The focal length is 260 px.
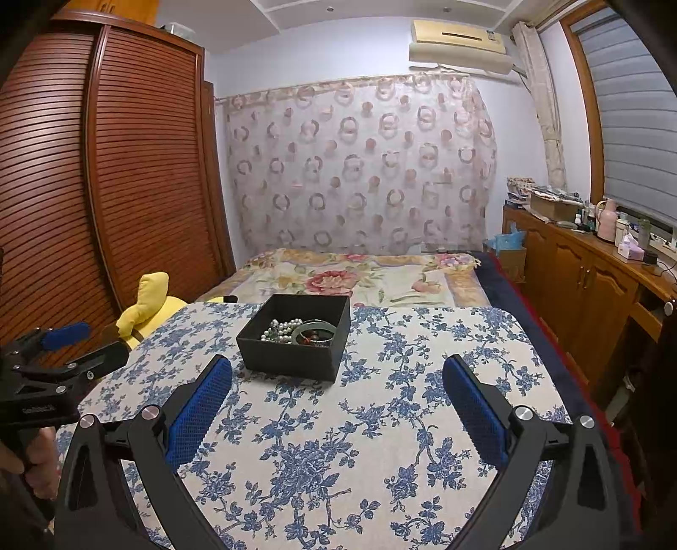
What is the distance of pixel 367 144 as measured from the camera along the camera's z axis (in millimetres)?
1867

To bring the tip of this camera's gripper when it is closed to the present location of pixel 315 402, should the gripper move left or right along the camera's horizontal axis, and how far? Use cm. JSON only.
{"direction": "left", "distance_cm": 2.6}

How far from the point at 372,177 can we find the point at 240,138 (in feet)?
4.078

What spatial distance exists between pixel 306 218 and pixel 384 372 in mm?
2028

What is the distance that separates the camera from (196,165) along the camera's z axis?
1119 millimetres

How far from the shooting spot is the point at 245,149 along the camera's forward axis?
199.8cm

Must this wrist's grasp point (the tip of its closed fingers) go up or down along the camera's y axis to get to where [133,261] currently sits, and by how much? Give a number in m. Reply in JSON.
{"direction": "up", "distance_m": 0.130}

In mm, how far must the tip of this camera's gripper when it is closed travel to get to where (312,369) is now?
193

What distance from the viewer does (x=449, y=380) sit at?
3.99 inches

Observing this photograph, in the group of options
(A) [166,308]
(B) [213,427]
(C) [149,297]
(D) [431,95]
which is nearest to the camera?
(B) [213,427]

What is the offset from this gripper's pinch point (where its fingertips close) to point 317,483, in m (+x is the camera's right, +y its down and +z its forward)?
(-0.019, 0.144, 0.058)

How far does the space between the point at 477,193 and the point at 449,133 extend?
0.546 meters

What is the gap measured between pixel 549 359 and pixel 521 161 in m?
1.912

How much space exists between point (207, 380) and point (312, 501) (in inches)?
6.83

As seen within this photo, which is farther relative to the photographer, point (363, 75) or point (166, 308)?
point (363, 75)

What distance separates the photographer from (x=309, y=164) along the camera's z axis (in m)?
1.998

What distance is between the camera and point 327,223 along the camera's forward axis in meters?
2.189

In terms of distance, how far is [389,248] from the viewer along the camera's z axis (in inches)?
86.64

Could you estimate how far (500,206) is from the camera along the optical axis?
6.125 ft

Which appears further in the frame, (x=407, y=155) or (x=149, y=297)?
(x=407, y=155)

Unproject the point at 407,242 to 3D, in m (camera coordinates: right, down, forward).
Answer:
(0.600, -0.366, 2.150)

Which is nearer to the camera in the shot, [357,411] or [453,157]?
[357,411]

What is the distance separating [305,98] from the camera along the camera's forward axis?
5.770 feet

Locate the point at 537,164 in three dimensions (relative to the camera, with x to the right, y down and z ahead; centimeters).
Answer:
(175.7, -106.2, 160.1)

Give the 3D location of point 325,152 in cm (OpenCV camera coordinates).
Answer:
(-9.5, -108.6, 194.2)

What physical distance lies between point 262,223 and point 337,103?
1.259 meters

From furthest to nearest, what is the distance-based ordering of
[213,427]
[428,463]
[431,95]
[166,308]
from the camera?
1. [431,95]
2. [166,308]
3. [213,427]
4. [428,463]
